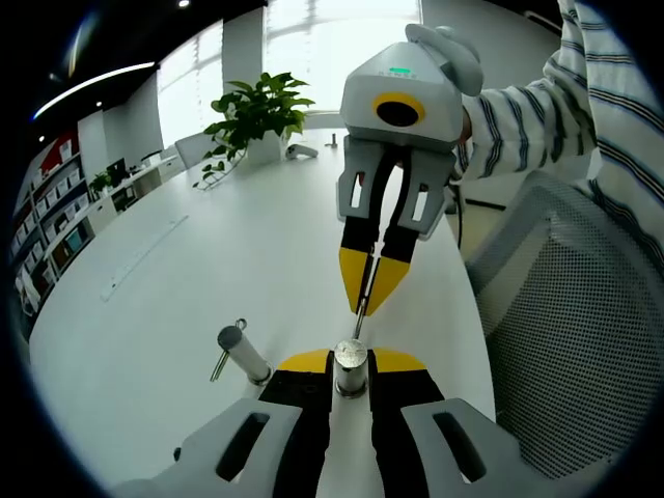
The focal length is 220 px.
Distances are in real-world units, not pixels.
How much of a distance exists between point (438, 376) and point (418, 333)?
0.05m

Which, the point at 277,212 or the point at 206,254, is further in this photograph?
the point at 277,212

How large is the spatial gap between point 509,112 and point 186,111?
12.589ft

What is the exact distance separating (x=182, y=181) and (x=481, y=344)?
1093 millimetres

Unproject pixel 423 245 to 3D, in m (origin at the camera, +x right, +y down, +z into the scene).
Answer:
(0.112, -0.013, 0.308)

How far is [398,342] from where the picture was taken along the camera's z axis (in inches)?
7.44

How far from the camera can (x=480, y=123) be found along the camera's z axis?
0.15m

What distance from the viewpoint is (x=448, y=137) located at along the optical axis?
0.353 feet

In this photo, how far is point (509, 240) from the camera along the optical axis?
0.22 m

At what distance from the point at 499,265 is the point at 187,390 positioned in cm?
37.8

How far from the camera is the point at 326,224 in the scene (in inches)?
14.04

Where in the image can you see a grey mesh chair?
(560, 302)

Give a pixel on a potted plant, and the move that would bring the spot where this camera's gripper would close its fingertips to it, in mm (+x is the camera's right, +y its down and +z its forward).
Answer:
[254, 109], offset (-317, -549, 464)

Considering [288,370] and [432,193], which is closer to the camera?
[288,370]

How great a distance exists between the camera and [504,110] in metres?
0.14

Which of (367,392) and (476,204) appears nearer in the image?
(367,392)

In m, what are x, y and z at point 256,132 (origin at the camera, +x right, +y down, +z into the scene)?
(-0.294, -0.395, 0.592)

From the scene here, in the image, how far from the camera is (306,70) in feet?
5.62

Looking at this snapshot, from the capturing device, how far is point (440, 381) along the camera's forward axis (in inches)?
6.08
